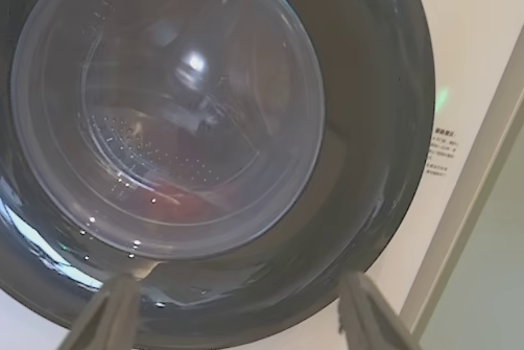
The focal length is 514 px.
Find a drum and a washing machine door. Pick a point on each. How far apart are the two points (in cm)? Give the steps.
Drum: at (130, 143), depth ≈ 54.3 cm
Washing machine door: at (166, 90), depth ≈ 51.7 cm
Gap in the image plane ≈ 6.5 cm
Depth gap = 54.3 − 51.7 = 2.6 cm
Straight-line distance = √(gap in the image plane² + depth gap²) = √(6.5² + 2.6²) = 7.0 cm
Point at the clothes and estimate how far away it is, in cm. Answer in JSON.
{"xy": [178, 203], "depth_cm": 56.2}
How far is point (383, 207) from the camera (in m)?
0.510
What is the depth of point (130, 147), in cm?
54.4
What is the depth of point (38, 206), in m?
0.546
